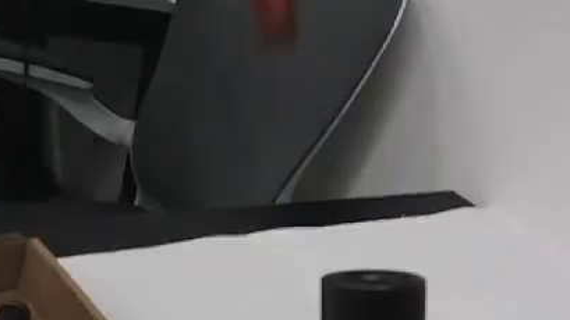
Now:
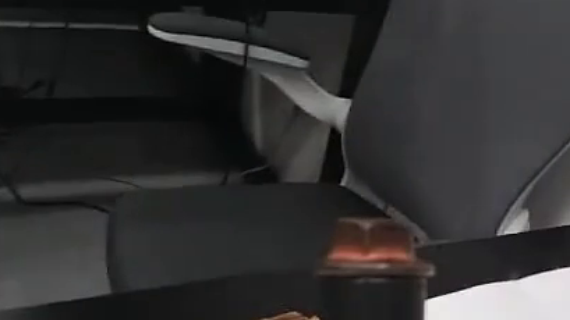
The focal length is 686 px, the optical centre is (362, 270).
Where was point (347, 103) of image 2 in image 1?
[134, 122]
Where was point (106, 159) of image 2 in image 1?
out of view
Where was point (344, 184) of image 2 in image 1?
[137, 203]
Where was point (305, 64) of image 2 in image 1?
[90, 86]
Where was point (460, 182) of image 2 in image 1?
[233, 187]
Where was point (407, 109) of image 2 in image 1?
[186, 125]
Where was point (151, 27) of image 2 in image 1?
out of view
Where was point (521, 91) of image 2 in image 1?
[277, 104]
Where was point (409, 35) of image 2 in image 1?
[185, 60]
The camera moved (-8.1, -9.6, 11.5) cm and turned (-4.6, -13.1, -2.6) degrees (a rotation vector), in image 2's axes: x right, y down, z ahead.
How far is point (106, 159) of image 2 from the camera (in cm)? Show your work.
Same point in image 1: out of view, so can't triangulate
Depth by eye ≈ 189.4 cm
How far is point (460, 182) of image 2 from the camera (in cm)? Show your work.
Same point in image 1: (233, 187)
Lens distortion: small
Corrected for the turn = (233, 187) rotated by (4.6, 13.1, 2.6) degrees = (396, 130)
Parallax in x = 396 - 460 = -64 px
Pixels from centre = 396 - 362 = 34 px
Depth = (focal length · move right - pixels from centre · move ahead) / parallax = (686 · (-8.1) - 34 · 11.5) / (-64) = (-5556.6 - 391) / (-64) = -5947.6 / (-64) = 92.9 cm
